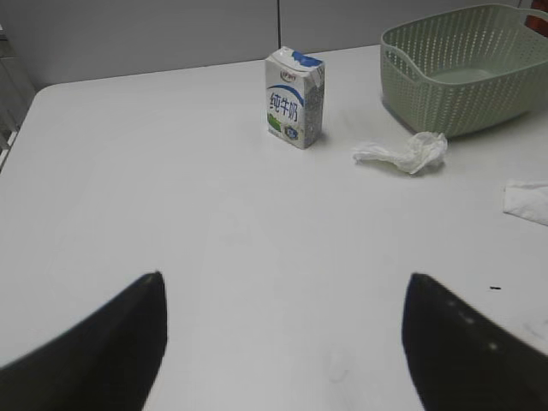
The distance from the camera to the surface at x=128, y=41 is 61.5 centimeters.
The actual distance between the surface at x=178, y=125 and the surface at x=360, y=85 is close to 27.2 centimeters.
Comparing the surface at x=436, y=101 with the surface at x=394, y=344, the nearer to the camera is the surface at x=394, y=344.
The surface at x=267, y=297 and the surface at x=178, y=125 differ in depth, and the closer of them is the surface at x=267, y=297.
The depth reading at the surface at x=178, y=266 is 40.5 centimeters.
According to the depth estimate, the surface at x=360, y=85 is 62.5 centimeters from the camera.
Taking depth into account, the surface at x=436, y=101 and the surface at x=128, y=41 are 43.6 centimeters apart.
